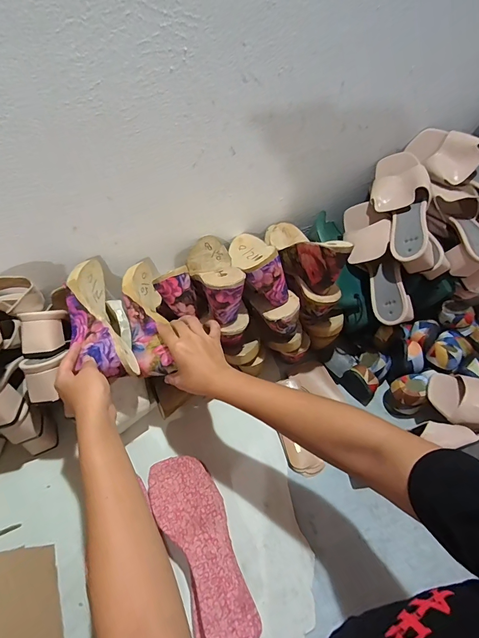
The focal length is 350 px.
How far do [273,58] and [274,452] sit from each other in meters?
0.592

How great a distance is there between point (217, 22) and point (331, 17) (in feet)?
0.511

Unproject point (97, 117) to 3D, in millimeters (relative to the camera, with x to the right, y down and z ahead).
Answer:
(-183, -260, 446)

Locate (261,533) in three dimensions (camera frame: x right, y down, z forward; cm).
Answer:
(3.3, 32.3, 51.9)

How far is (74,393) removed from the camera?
1.357ft

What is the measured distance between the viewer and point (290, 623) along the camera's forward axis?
1.497 ft

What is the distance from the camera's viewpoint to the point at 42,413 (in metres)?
0.563

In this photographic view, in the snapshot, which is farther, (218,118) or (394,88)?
(394,88)

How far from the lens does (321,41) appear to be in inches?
18.50

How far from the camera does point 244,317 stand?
535 mm

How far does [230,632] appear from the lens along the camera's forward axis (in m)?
0.410

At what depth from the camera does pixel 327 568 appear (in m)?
0.489

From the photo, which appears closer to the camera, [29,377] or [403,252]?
[29,377]

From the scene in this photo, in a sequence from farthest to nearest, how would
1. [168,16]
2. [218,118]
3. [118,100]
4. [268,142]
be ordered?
[268,142] → [218,118] → [118,100] → [168,16]

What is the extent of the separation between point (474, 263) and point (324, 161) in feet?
1.014

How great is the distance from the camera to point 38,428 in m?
0.547

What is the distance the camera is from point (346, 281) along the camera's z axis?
623mm

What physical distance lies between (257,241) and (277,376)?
0.267m

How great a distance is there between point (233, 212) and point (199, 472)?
453 mm

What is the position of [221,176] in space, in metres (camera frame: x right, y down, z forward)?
(-0.030, -0.238, 0.578)

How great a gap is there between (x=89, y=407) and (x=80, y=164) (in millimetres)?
333

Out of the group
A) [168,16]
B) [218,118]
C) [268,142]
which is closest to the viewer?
[168,16]

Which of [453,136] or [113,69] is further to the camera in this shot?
[453,136]
